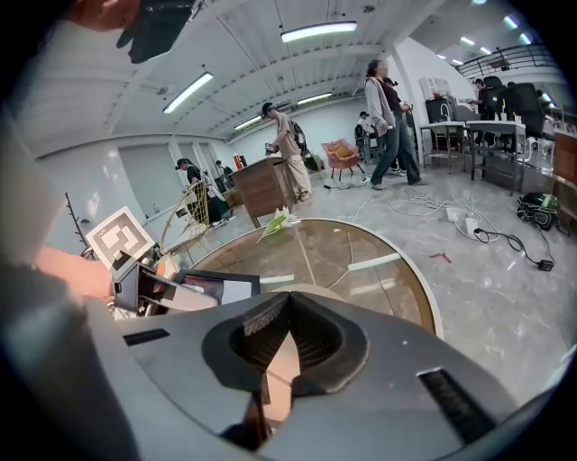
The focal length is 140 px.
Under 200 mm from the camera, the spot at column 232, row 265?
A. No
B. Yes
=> A.
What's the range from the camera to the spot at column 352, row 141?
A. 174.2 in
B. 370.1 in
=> A.
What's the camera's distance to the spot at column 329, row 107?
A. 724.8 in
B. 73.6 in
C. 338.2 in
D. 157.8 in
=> D.
